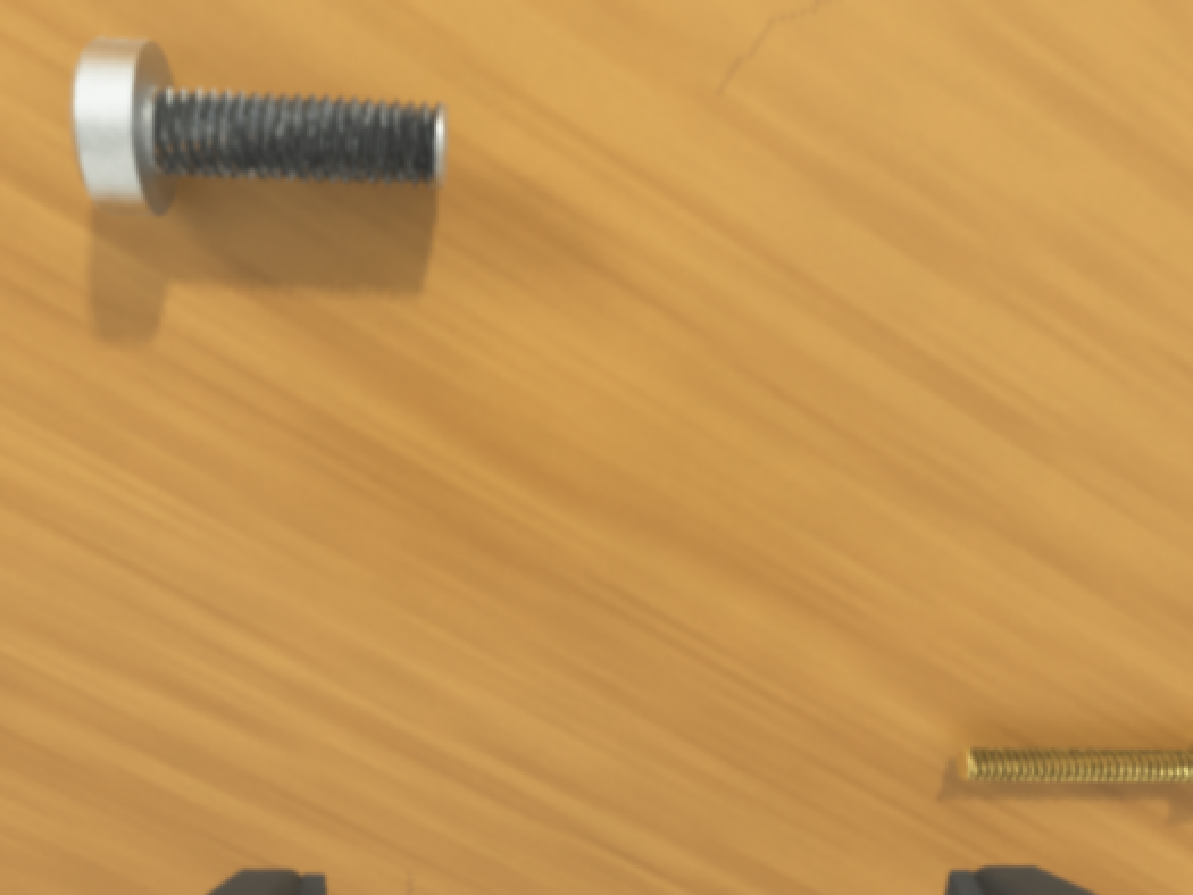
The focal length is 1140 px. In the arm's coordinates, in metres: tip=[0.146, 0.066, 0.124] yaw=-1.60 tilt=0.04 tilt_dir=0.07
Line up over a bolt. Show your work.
Bolt: at (1103, 764)
Spot straight below the gripper: (607, 693)
Offset right in the image ≈ 0.057 m
Offset up in the image ≈ -0.007 m
Image right, in the arm's axes = (cos(yaw), sin(yaw)) = (cos(-1.60), sin(-1.60)) = (-0.029, -1.000)
Image up, in the arm's axes = (-sin(yaw), cos(yaw)) = (1.000, -0.029)
Move = offset right · image right + offset up · image up = 0.057 · (-0.029, -1.000) + (-0.007) · (1.000, -0.029) = (-0.009, -0.057) m
Target = tip + move = (0.146, 0.066) + (-0.009, -0.057) = (0.137, 0.009) m
Length of the move = √((-0.009)² + (-0.057)²) = 0.058 m
Lined up already (within 0.02 m)? 0.058 ≥ 0.02, so no
